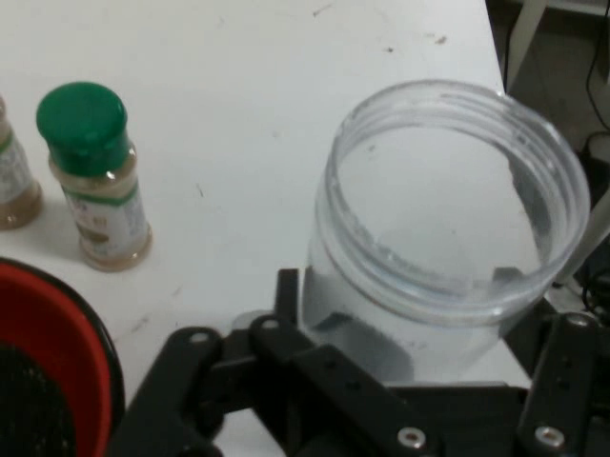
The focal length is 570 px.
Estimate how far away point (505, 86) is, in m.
1.195
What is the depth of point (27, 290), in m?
0.245
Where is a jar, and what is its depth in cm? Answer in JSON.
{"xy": [81, 116], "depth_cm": 24.3}
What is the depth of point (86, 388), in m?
0.237
